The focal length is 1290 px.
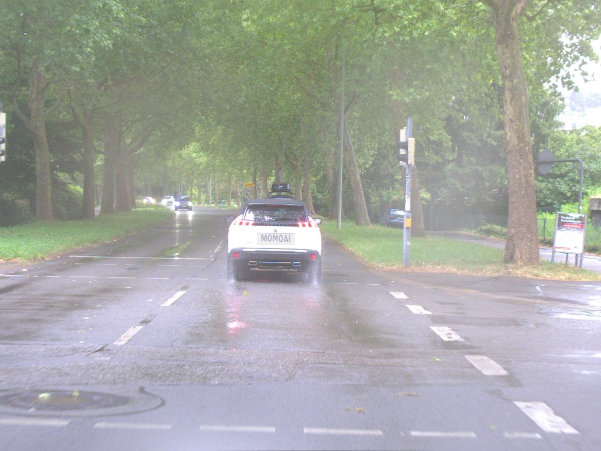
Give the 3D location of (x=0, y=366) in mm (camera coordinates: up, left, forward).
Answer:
(-1254, 2679, 11552)

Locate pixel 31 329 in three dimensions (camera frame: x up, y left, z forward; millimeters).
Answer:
(-1169, 3038, 14567)

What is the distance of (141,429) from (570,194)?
65960 millimetres

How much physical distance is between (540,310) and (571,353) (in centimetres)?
604

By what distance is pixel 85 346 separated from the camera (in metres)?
13.3

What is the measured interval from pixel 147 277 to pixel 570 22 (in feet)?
51.5

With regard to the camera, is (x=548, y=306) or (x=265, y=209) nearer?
(x=548, y=306)

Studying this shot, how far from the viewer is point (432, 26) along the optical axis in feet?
125

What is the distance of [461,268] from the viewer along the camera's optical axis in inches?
1104

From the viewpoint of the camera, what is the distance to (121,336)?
13.8m

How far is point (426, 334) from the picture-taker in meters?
15.3

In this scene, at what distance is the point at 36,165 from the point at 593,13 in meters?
38.3

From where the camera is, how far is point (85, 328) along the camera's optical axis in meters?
14.9

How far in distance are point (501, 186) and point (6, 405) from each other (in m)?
61.8

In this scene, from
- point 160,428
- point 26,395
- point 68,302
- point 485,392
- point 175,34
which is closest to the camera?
point 160,428

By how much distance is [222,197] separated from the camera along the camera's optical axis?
76.3 ft

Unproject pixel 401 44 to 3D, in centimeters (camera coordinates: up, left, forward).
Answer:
(630, -355, 4499)

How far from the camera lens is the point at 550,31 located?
34.7 metres

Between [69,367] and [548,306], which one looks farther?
[548,306]

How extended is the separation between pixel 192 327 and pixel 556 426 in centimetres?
675

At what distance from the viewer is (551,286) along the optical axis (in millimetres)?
24855

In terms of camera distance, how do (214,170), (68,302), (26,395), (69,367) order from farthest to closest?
(214,170), (68,302), (69,367), (26,395)

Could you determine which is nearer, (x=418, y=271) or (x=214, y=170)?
(x=214, y=170)
